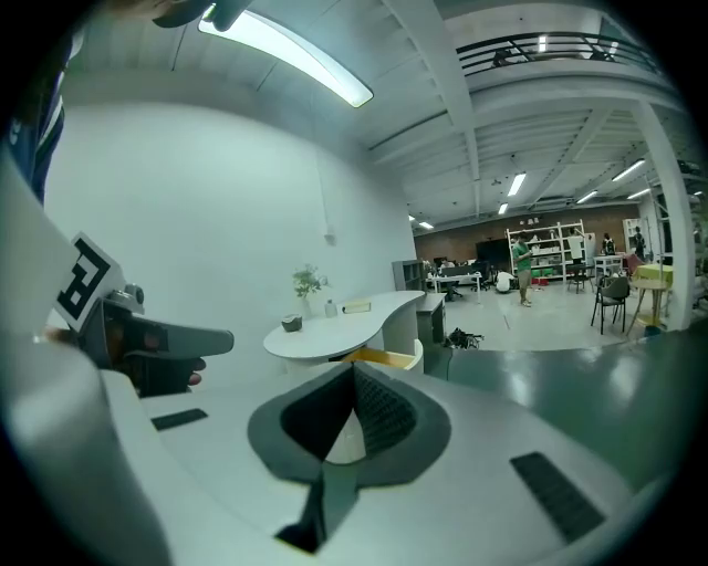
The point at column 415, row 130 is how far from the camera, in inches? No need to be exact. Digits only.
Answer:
59
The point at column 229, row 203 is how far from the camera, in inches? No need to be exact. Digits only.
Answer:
29
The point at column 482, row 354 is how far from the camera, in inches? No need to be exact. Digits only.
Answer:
53
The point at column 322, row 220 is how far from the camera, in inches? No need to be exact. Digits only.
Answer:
49
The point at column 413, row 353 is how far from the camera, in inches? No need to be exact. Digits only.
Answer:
47
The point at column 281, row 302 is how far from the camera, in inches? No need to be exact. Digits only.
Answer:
37
